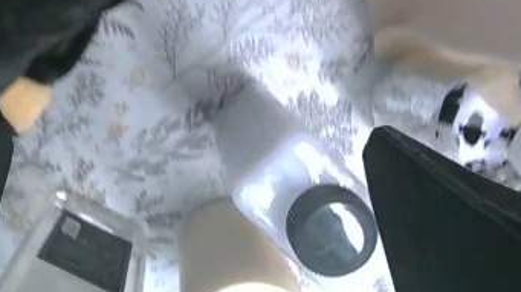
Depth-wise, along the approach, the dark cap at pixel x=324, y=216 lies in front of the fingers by 2 centimeters.
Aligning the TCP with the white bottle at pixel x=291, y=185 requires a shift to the right.
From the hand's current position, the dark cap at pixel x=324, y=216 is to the right.
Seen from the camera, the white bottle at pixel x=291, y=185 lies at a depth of 25 centimeters.
